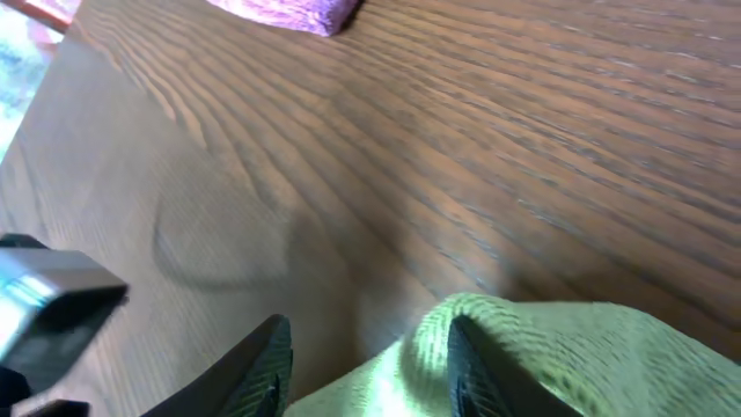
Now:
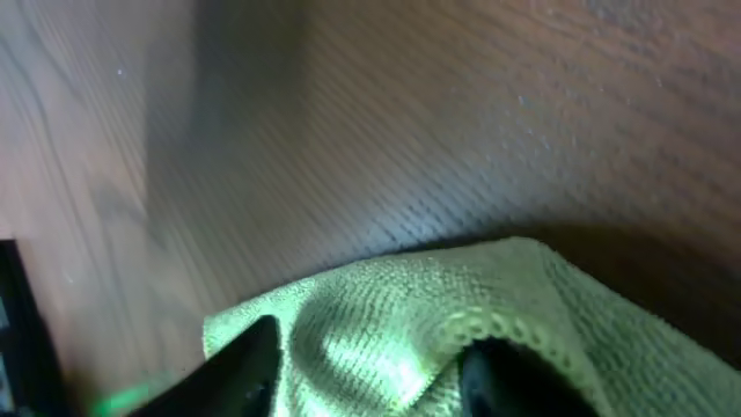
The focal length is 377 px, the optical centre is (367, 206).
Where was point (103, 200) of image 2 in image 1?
[72, 374]
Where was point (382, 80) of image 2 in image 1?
[264, 304]
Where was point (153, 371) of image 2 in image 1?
out of view
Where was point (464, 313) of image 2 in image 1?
moved
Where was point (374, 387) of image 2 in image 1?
out of view
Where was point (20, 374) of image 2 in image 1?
out of view
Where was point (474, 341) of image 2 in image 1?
on the gripper
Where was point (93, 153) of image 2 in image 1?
hidden
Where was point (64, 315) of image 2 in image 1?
out of view
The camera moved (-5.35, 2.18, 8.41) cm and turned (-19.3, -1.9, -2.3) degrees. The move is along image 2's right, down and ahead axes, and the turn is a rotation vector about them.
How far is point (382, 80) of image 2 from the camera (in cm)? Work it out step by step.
Same point in image 1: (264, 304)
Lens distortion: small
Corrected for the turn = (264, 304) rotated by (19.3, 1.9, 2.3) degrees = (279, 171)
Shift in x = 279 - 382 = -103 px
Pixels from centre = 279 - 367 = -88 px
Depth = (focal length * move right - pixels from centre * move ahead) / shift = (377 * (-5.35) - (-88) * 8.41) / (-103) = (-2016.95 - (-740.08)) / (-103) = -1276.87 / (-103) = 12.4 cm
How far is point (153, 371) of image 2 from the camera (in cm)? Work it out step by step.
Same point in image 1: out of view, so can't triangulate
Depth ≈ 21.4 cm
